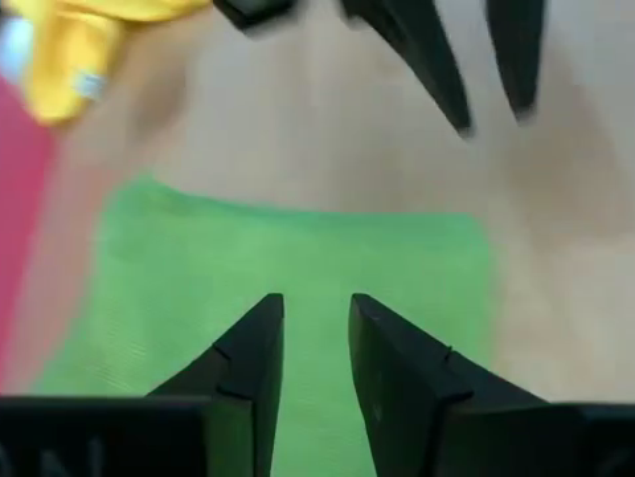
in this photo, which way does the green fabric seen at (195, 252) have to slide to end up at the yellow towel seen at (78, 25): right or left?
left

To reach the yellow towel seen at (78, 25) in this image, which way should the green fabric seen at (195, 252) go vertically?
up

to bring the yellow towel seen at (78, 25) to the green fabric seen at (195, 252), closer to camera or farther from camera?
closer

